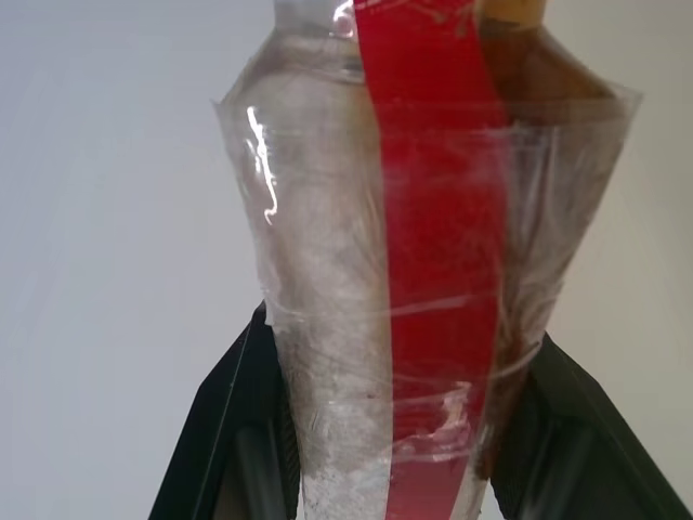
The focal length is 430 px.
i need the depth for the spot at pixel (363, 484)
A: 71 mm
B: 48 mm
A
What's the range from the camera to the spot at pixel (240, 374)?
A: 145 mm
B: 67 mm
B
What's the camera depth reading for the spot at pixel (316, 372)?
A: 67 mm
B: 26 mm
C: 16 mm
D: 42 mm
A
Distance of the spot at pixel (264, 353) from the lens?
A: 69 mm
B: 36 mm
A
